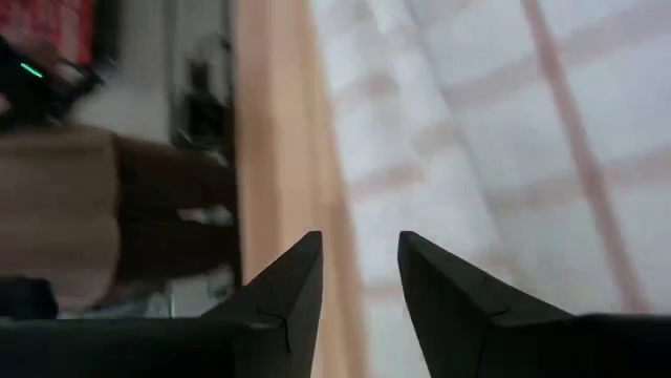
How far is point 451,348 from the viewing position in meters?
0.071

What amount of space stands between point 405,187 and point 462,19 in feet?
0.324

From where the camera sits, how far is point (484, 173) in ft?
0.565

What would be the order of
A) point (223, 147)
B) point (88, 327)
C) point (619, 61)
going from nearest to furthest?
point (88, 327), point (619, 61), point (223, 147)

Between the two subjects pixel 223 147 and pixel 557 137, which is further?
pixel 223 147

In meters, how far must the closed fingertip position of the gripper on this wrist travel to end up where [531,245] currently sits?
0.093

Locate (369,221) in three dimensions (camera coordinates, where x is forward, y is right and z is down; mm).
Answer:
(217, 22, 19)

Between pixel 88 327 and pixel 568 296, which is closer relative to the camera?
pixel 88 327

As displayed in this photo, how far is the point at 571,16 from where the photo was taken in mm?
153

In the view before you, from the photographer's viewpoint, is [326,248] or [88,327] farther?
[326,248]

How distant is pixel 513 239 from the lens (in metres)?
0.161

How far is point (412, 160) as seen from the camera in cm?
20.1

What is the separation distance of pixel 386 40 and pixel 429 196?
10.7 centimetres

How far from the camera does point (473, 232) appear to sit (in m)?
0.173

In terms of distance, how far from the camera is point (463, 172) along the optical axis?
17.9cm

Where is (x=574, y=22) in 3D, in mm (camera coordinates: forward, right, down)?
(152, 108, -76)

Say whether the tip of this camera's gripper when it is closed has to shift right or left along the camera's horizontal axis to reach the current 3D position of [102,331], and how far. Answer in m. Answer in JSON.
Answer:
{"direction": "left", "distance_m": 0.034}

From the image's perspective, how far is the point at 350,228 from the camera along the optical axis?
22.7 centimetres

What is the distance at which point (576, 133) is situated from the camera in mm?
148

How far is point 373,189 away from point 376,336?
9.0 centimetres

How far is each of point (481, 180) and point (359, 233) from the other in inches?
3.29

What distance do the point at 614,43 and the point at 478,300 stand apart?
146 mm

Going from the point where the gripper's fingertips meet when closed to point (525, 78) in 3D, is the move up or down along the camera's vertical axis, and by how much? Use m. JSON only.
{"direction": "up", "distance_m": 0.073}

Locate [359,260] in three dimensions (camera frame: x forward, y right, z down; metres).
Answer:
(0.220, 0.016, 0.045)

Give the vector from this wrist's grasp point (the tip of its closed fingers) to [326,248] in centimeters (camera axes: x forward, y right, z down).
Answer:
(13.0, -1.6, 2.2)

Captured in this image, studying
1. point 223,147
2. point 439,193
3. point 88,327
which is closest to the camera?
point 88,327

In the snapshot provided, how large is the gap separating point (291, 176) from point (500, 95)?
15.8cm
